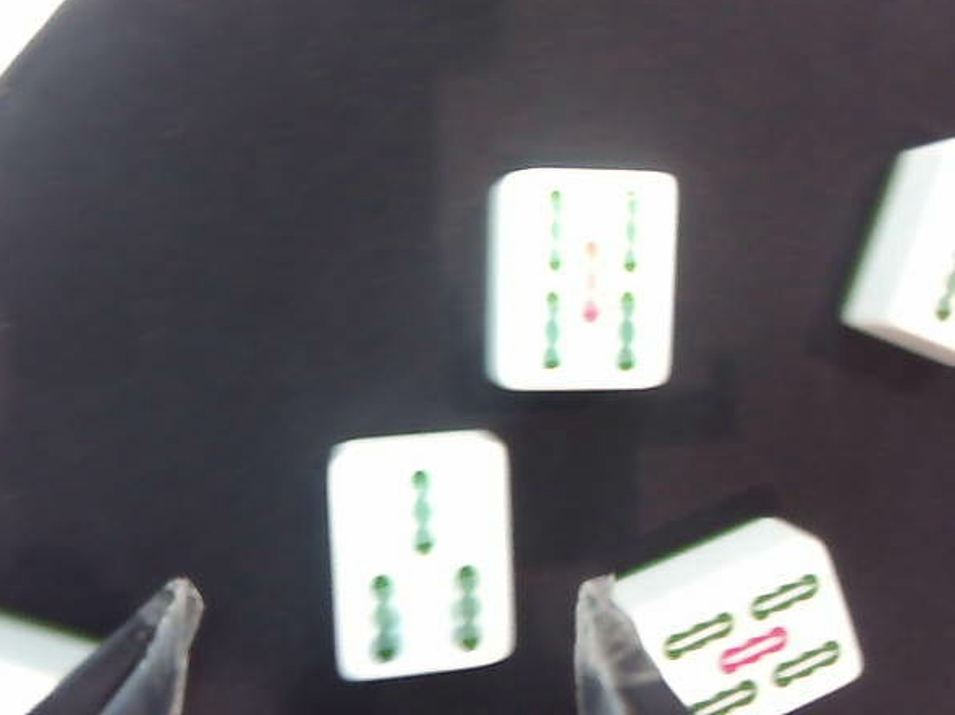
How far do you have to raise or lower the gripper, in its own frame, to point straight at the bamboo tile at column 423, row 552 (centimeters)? down: 2.9 centimetres
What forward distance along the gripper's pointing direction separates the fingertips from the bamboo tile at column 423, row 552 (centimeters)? about 4.0 centimetres
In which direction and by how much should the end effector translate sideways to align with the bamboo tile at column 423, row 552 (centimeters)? right: 0.3 centimetres
